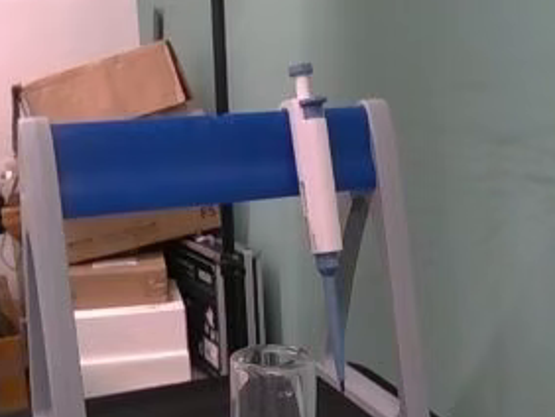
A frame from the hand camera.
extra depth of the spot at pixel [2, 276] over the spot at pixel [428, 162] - 1318 millimetres
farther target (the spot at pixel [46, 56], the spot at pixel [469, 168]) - the spot at pixel [46, 56]
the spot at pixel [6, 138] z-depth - 2565 millimetres
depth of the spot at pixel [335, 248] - 594 millimetres
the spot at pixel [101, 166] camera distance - 550 millimetres
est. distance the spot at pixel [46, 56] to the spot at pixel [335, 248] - 2221 millimetres
